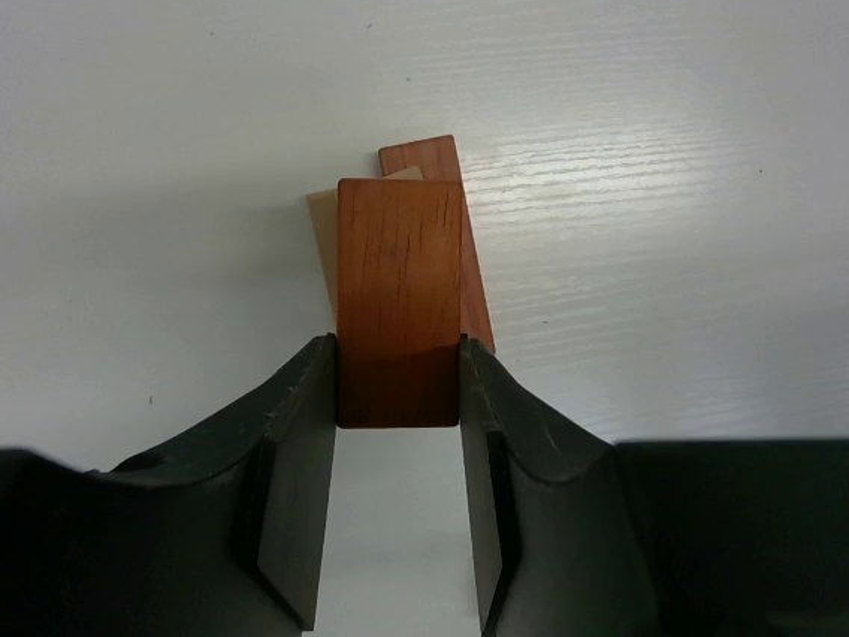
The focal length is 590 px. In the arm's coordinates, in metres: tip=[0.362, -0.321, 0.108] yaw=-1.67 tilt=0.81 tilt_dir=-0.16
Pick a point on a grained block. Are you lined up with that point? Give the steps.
Grained block: at (396, 302)
Where the gripper would land, going straight down: (397, 351)
Gap right in the image: about 0.000 m
Gap up in the image: about 0.014 m
Image right, in the arm's axes = (cos(yaw), sin(yaw)) = (cos(-1.67), sin(-1.67)) = (-0.099, -0.995)
Image up, in the arm's axes = (-sin(yaw), cos(yaw)) = (0.995, -0.099)
Move = gap right * image right + gap up * image up = 0.000 * (-0.099, -0.995) + 0.014 * (0.995, -0.099) = (0.014, -0.001) m
Goal = tip + move = (0.362, -0.321) + (0.014, -0.001) = (0.376, -0.322) m
Length of the move = sqrt(0.014^2 + (-0.001)^2) = 0.014 m
Lined up (within 0.02 m)? 0.014 < 0.02, so yes
